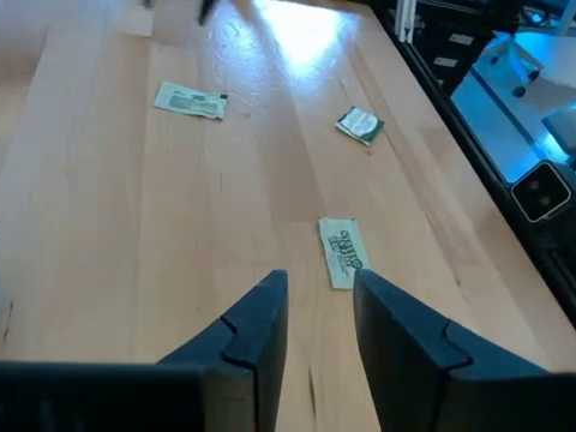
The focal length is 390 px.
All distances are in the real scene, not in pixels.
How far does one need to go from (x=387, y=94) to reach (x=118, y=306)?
37.5 cm

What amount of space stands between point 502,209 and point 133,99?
0.355 m

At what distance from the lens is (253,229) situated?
0.282 metres

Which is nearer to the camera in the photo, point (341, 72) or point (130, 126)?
point (130, 126)

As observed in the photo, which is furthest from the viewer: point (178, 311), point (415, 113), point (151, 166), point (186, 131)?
point (415, 113)

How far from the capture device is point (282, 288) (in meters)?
0.092

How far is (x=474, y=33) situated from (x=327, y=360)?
66.0 centimetres

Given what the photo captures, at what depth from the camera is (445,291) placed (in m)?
0.295

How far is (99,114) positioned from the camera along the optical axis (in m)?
0.313

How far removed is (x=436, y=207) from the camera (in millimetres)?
354

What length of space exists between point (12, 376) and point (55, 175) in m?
0.272

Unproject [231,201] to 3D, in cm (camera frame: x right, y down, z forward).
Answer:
(-4.3, -1.1, 29.3)

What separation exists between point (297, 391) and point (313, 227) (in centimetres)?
12.2

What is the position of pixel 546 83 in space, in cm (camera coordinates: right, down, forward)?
(154.9, -79.5, 237.5)

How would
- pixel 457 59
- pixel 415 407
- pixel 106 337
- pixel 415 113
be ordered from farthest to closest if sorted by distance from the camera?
pixel 457 59, pixel 415 113, pixel 106 337, pixel 415 407

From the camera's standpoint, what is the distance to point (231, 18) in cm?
47.7

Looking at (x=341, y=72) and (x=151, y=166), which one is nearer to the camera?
(x=151, y=166)

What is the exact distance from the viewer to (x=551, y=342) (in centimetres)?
29.3

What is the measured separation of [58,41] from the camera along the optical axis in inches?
14.12

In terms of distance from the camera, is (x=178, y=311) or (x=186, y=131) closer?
(x=178, y=311)

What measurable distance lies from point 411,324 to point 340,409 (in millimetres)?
171

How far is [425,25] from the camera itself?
64.3 centimetres

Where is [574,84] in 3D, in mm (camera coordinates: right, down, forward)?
(1639, -753, 2275)
